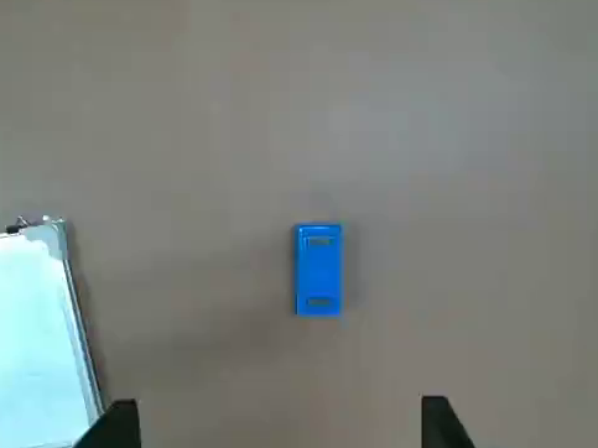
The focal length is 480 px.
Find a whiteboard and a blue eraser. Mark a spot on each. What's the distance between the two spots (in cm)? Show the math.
Whiteboard: pixel (5, 385), depth ~ 60.5 cm
Blue eraser: pixel (318, 241), depth ~ 55.5 cm
Difference in the image plane ~ 43.8 cm
Depth difference = 60.5 - 55.5 = 5.0 cm
Total distance = sqrt(difference in the image plane**2 + depth difference**2) = sqrt(43.8**2 + 5.0**2) = 44.1 cm
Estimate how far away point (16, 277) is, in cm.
58.9
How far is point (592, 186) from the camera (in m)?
0.577
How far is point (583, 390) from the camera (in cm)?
60.3
